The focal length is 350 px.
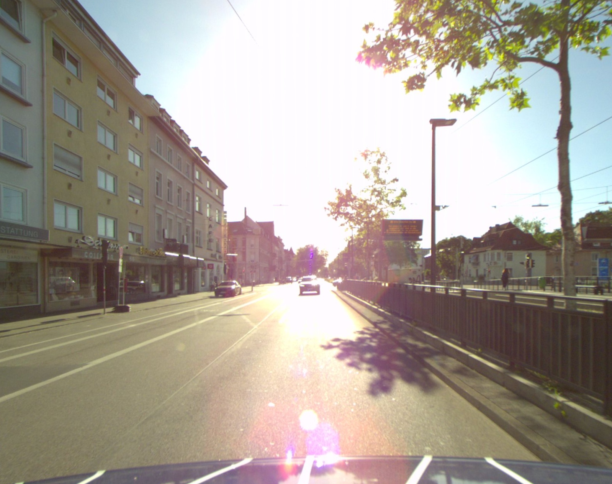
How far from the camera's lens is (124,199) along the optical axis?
79.0 ft

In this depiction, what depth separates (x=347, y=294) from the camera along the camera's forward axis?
25152 mm

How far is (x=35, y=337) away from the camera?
1096 cm

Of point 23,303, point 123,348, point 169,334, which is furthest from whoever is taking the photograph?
point 23,303

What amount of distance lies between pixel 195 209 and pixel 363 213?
23543 millimetres

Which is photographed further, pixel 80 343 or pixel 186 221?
pixel 186 221

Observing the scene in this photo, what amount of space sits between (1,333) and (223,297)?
20.4 m

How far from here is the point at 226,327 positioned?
12.2 metres

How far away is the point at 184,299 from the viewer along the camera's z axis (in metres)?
27.9

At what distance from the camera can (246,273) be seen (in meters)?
66.3

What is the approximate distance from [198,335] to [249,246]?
68801 millimetres

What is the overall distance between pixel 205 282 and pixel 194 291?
16.5 feet

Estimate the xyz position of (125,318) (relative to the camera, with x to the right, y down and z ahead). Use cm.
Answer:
(-814, 350, 1562)

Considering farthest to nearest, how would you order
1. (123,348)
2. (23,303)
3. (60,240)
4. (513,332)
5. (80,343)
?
(60,240), (23,303), (80,343), (123,348), (513,332)

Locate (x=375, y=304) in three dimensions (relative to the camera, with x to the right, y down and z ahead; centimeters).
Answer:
(281, 256, 1382)

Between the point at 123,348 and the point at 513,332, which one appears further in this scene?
the point at 123,348

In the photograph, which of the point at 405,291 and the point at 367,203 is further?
the point at 367,203

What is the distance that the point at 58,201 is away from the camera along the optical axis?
17916 millimetres

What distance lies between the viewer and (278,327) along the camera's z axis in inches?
457

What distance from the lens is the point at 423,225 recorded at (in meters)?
13.9

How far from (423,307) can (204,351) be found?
5167 millimetres

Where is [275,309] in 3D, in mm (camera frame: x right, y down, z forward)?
(-1579, 3622, 18379)

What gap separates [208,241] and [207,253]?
171cm
